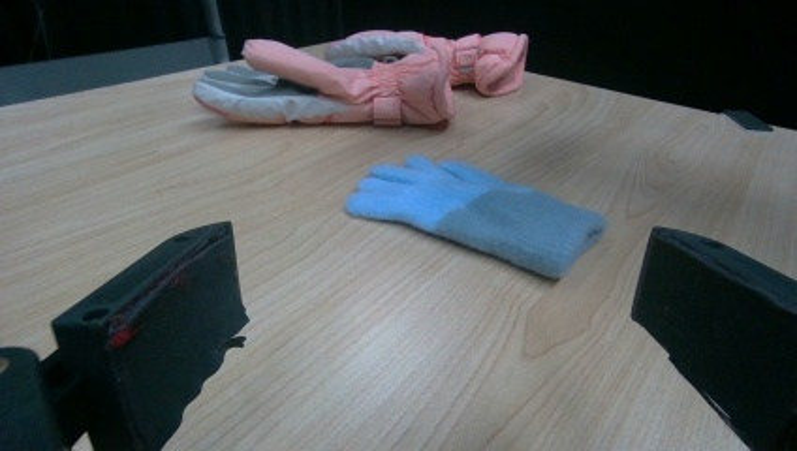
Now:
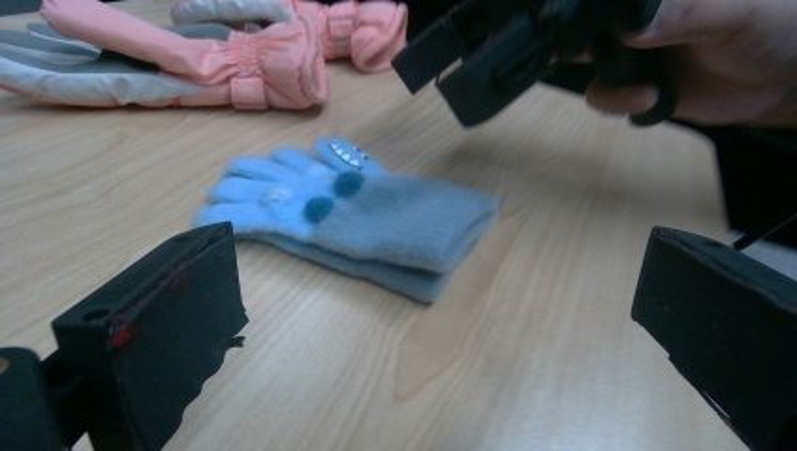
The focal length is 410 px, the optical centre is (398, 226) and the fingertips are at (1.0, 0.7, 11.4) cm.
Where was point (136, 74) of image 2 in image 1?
[301, 96]
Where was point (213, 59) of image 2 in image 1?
[360, 83]
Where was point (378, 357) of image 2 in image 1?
[507, 321]
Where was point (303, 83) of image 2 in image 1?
[435, 100]
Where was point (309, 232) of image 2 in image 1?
[438, 220]
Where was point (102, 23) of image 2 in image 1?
[282, 58]
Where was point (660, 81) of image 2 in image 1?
out of view
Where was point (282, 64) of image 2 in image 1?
[418, 84]
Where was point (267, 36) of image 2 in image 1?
[404, 64]
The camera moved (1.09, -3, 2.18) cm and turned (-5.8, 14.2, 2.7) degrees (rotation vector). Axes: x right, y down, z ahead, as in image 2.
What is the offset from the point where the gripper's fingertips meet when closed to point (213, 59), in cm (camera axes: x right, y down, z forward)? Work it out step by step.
In image 1: (360, 83)
Lens distortion: small
Without the rotation = (360, 83) rotated by (5.8, -14.2, -2.7) degrees = (240, 29)
Disparity in y = 29 - 59 = -30 px
Pixels from centre = 29 - 226 = -197 px
Depth = (focal length * move down - pixels from centre * move ahead) / disparity = (410 * (-3) - (-197) * 2.18) / (-30) = (-1230 - (-429.46)) / (-30) = -800.54 / (-30) = 26.7 cm
Right of the camera ~ -12.2 cm
Down from the camera ~ -11.0 cm
Offset = (right, down, depth) - fingertips = (-12.2, -11.0, 26.7) - (1.0, 0.7, 11.4) = (-13.2, -11.7, 15.3) cm
Between the fingers? no
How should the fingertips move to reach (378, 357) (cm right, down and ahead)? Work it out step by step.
In image 1: (507, 321)
Lens distortion: small
Without the rotation = (507, 321) rotated by (5.8, -14.2, -2.7) degrees = (405, 273)
Disparity in y = 273 - 357 = -84 px
Pixels from centre = 273 - 226 = 47 px
Depth = (focal length * move down - pixels from centre * move ahead) / disparity = (410 * (-3) - 47 * 2.18) / (-84) = (-1230 - 102.46) / (-84) = -1332.46 / (-84) = 15.9 cm
Right of the camera = (x - centre x) * depth / focal length = (378 - 398) * 15.9 / 410 = -0.8 cm
Down from the camera = (y - centre y) * depth / focal length = (357 - 226) * 15.9 / 410 = 5.1 cm
Offset = (right, down, depth) - fingertips = (-0.8, 5.1, 15.9) - (1.0, 0.7, 11.4) = (-1.8, 4.4, 4.5) cm
Between the fingers? no
